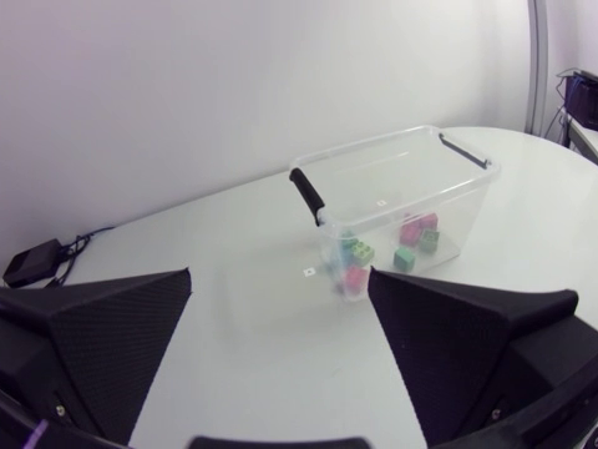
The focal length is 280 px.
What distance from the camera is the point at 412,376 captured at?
0.074 meters

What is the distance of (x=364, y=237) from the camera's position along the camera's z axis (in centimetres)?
31.9

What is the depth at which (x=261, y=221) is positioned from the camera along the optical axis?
61.8 centimetres

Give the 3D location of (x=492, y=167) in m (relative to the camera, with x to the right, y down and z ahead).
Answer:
(0.290, -0.077, 0.343)

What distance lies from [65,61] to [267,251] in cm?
66.1

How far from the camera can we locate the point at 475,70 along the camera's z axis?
2.586 feet

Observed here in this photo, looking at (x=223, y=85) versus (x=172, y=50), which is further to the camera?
(x=223, y=85)

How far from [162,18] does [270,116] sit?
0.375 metres

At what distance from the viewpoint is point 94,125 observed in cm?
53.2

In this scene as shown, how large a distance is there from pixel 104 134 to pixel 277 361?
0.644 m

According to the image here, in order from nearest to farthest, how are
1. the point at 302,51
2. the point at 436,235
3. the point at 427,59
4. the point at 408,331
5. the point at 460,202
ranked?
the point at 408,331 < the point at 460,202 < the point at 436,235 < the point at 302,51 < the point at 427,59

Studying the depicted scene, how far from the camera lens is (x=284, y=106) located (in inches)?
26.89

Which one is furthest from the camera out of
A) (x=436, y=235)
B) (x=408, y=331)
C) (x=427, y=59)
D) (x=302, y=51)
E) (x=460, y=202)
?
(x=427, y=59)

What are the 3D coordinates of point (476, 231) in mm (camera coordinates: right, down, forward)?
(348, 19, 475)

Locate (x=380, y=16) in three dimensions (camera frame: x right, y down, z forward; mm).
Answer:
(237, -559, 598)

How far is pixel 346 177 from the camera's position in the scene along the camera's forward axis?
46.0 cm

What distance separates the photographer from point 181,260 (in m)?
0.555

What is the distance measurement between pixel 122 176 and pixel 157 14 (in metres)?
0.426

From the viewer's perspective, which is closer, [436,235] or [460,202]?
[460,202]

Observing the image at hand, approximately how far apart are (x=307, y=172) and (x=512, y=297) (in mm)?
399

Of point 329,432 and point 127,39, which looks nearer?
point 329,432

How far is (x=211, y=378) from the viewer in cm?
34.6

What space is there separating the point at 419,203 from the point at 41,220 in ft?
3.173
